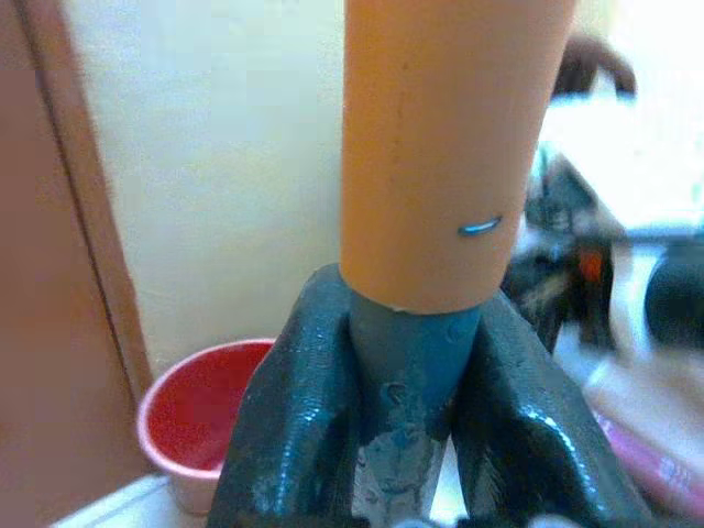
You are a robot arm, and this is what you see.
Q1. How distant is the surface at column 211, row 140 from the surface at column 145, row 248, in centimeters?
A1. 18.5 cm

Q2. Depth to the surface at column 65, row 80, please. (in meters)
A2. 0.480 m

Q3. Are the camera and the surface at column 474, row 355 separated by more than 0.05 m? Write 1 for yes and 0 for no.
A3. 1

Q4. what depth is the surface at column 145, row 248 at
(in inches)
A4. 25.8 in

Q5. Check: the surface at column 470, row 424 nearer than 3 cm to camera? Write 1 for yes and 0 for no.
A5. 0

